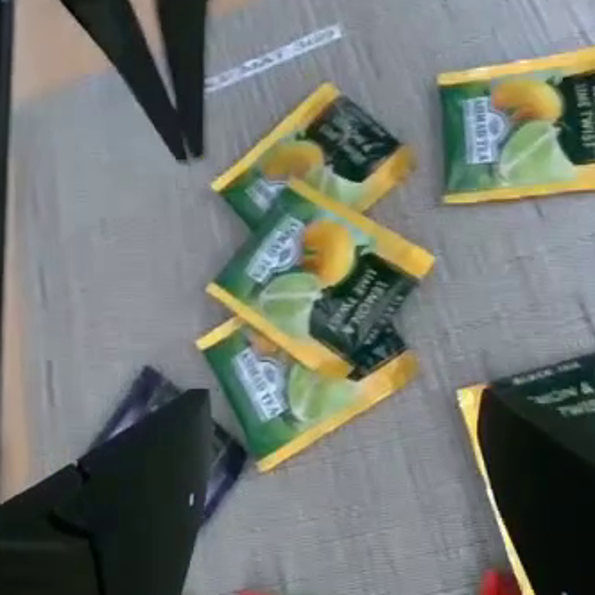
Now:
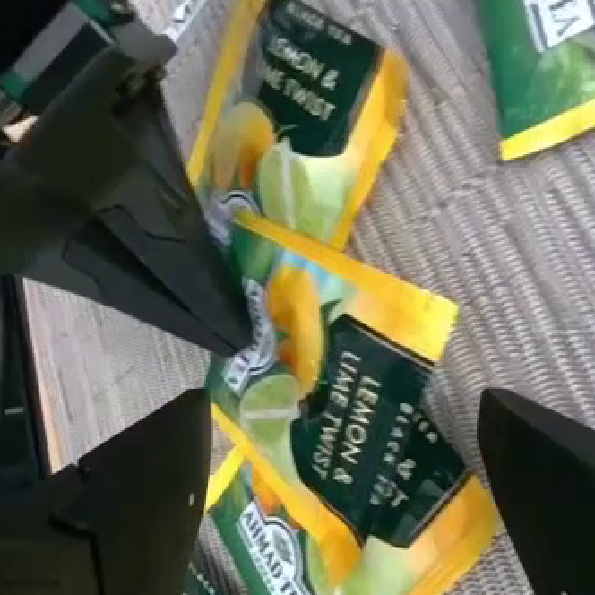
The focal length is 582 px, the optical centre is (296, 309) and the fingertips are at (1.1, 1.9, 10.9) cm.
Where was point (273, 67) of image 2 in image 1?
[333, 130]
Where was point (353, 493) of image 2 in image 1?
[353, 340]
